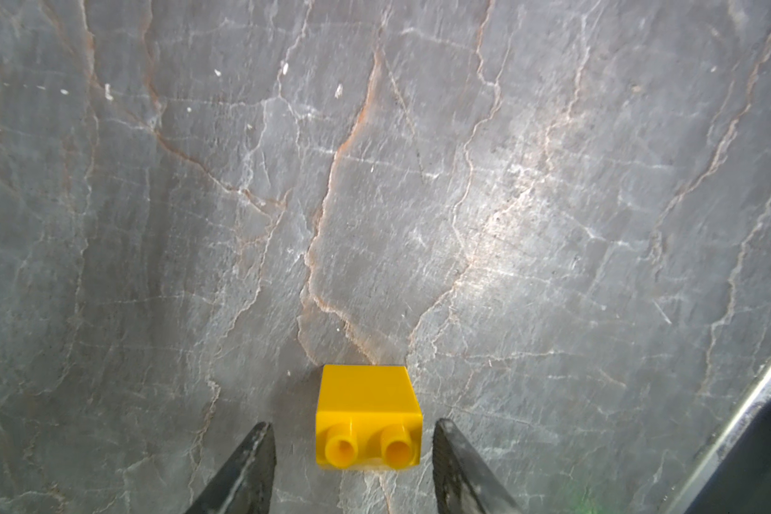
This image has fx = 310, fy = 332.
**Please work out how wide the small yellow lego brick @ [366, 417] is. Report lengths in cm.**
Approximately 3.1 centimeters.

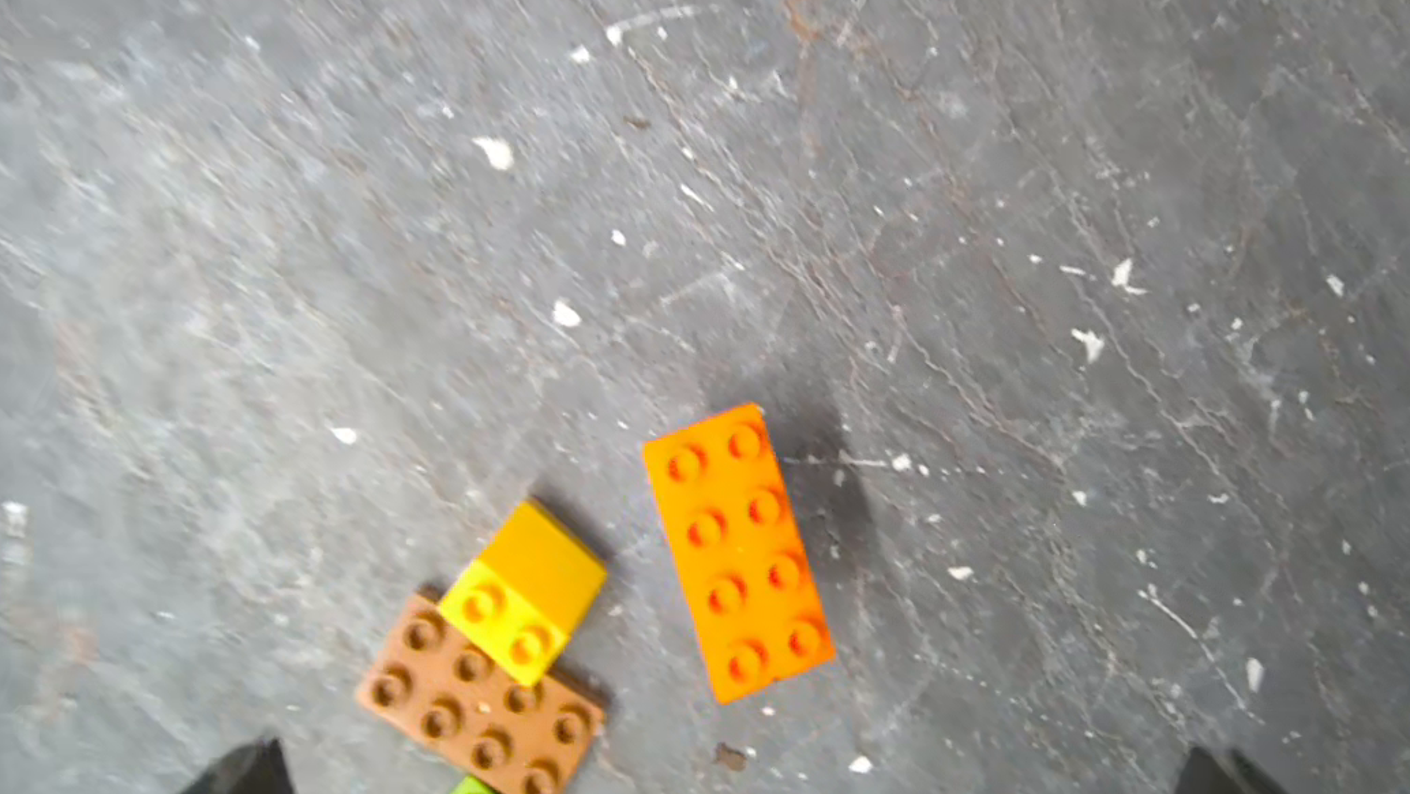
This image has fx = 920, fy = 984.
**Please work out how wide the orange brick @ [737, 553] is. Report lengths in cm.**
Approximately 3.3 centimeters.

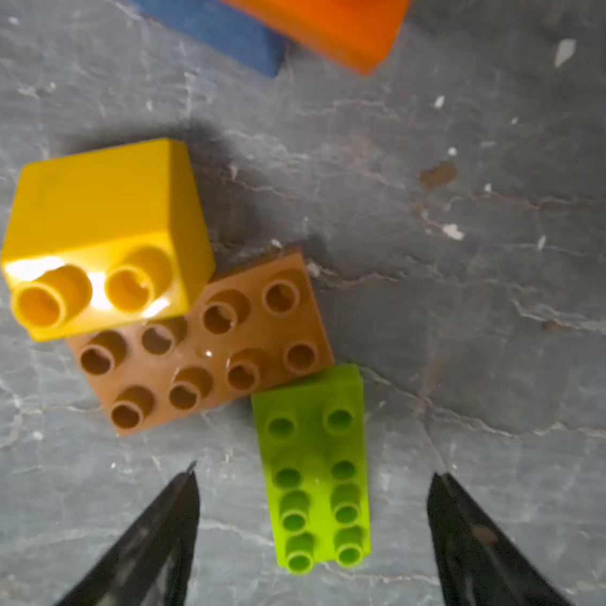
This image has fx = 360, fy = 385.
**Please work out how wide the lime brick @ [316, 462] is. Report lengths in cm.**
Approximately 3.0 centimeters.

